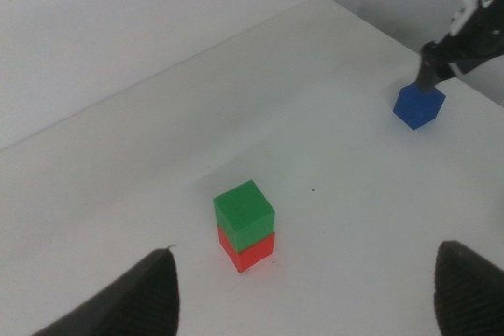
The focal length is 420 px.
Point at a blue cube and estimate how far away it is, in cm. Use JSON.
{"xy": [417, 106], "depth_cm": 65.0}
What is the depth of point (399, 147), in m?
0.641
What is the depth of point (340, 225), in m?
0.562
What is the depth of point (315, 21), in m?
0.814
